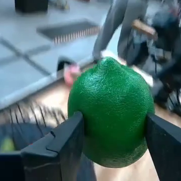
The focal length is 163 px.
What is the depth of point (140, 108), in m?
0.101
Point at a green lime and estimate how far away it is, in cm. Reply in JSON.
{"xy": [110, 118], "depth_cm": 9.7}
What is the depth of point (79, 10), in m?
4.192
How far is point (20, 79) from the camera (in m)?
1.834
